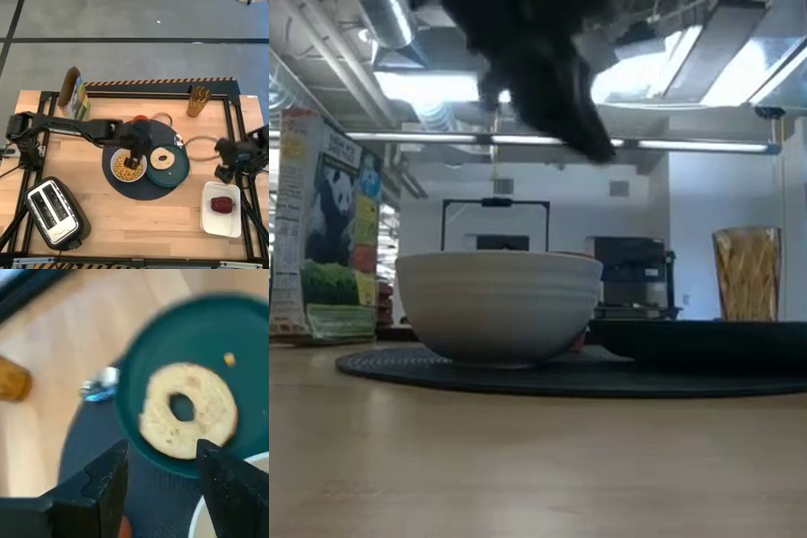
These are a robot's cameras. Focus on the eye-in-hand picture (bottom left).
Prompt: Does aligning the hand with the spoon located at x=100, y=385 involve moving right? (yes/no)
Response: no

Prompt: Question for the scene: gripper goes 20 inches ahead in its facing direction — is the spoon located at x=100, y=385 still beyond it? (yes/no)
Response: no

